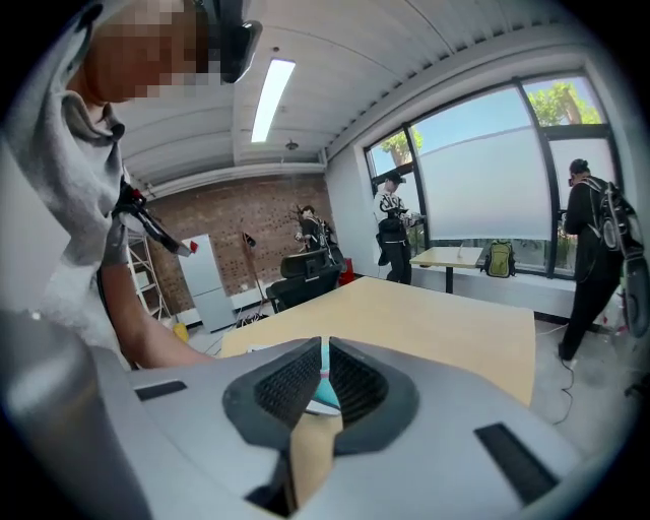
The point at (x=264, y=161) sits 8.8 feet from the camera.
The point at (x=275, y=133) sits 6.5 feet from the camera.
The point at (x=216, y=160) sits 6.9 feet from the camera.
The point at (x=334, y=140) sits 8.4 feet from the camera.
The point at (x=289, y=236) sits 10.2 feet from the camera.
The point at (x=264, y=128) sits 4.6 feet from the camera.
